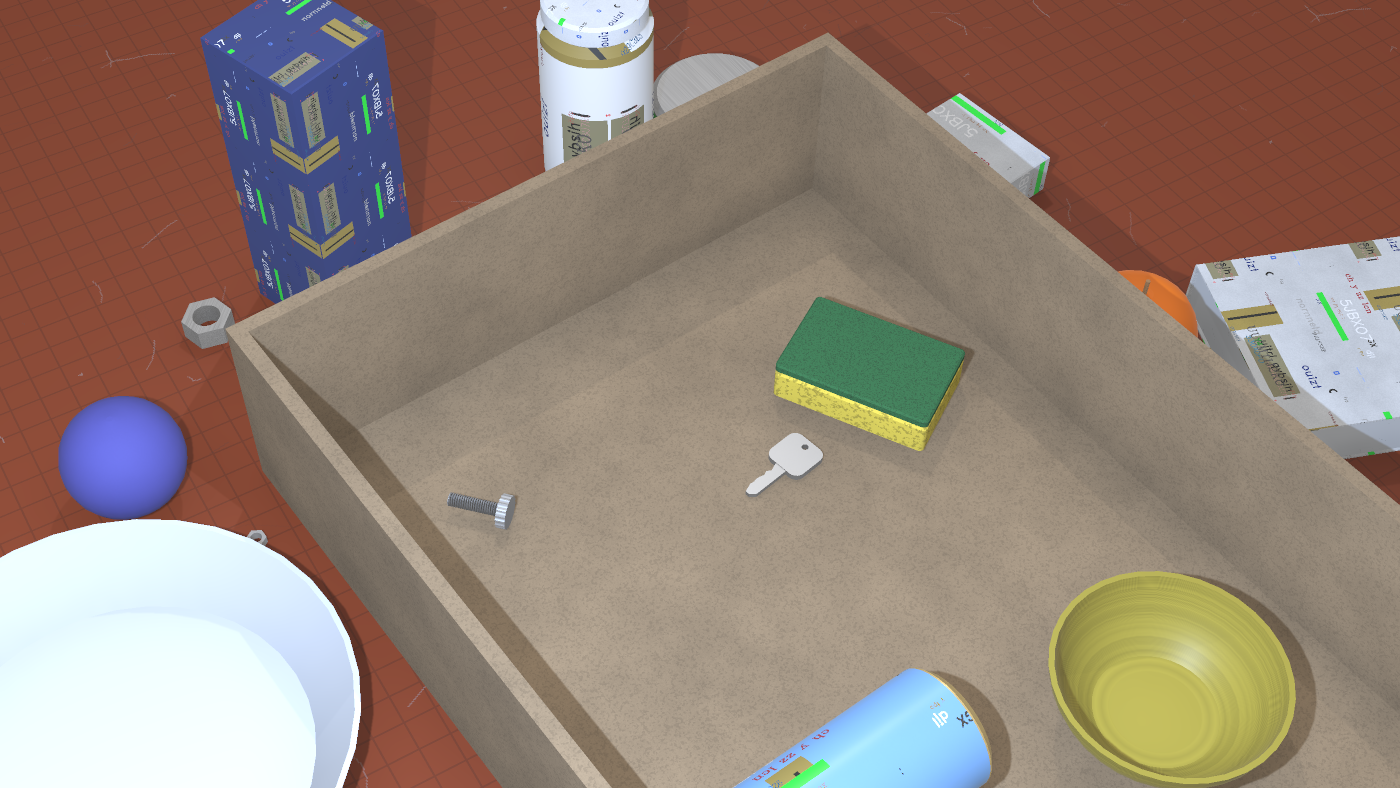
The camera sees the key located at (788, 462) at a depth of 104.6cm.
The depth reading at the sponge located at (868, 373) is 105.7cm.
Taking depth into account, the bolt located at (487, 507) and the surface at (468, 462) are 4.4cm apart.
